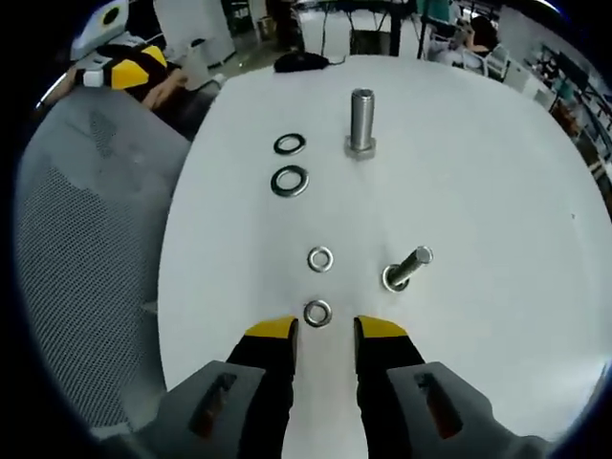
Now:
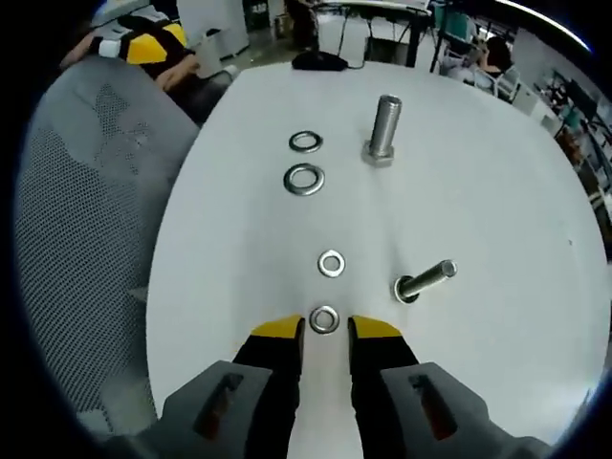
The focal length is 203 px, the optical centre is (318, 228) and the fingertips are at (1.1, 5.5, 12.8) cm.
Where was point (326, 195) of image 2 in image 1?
[312, 194]
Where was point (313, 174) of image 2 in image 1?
[298, 175]
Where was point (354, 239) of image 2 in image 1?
[341, 234]
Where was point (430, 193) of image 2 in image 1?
[415, 181]
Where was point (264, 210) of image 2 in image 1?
[255, 214]
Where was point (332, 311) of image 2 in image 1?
[324, 304]
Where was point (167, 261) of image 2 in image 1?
[172, 270]
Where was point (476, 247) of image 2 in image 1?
[465, 231]
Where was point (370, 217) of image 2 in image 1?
[355, 211]
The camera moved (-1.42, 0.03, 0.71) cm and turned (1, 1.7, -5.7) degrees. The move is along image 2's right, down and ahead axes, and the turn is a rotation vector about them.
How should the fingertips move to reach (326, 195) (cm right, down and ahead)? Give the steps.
Match in image 1: (312, 194)
Lens distortion: small
Without the rotation = (312, 194) rotated by (-1, -1.7, 5.7) degrees = (309, 197)
Parallax in x = 309 - 326 = -17 px
Pixels from centre = 309 - 318 = -9 px
Depth = (focal length * move right - pixels from centre * move ahead) / parallax = (203 * (-1.42) - (-9) * 0.71) / (-17) = (-288.26 - (-6.39)) / (-17) = -281.87 / (-17) = 16.6 cm
Right of the camera = (x - centre x) * depth / focal length = (326 - 318) * 16.6 / 203 = 0.7 cm
Down from the camera = (y - centre y) * depth / focal length = (195 - 228) * 16.6 / 203 = -2.7 cm
From the fingertips = (right, down, depth) - fingertips = (0.7, -2.7, 16.6) - (1.1, 5.5, 12.8) = (-0.4, -8.2, 3.8) cm
Between the fingers? no
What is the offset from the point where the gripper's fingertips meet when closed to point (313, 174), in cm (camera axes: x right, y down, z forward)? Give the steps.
Match in image 1: (298, 175)
Lens distortion: small
Without the rotation = (298, 175) rotated by (-1, -1.7, 5.7) degrees = (297, 177)
Parallax in x = 297 - 313 = -16 px
Pixels from centre = 297 - 318 = -21 px
Depth = (focal length * move right - pixels from centre * move ahead) / parallax = (203 * (-1.42) - (-21) * 0.71) / (-16) = (-288.26 - (-14.91)) / (-16) = -273.35 / (-16) = 17.1 cm
Right of the camera: about -0.5 cm
Down from the camera: about -4.7 cm
From the fingertips = (right, down, depth) - fingertips = (-0.5, -4.7, 17.1) - (1.1, 5.5, 12.8) = (-1.6, -10.2, 4.3) cm
Between the fingers? no
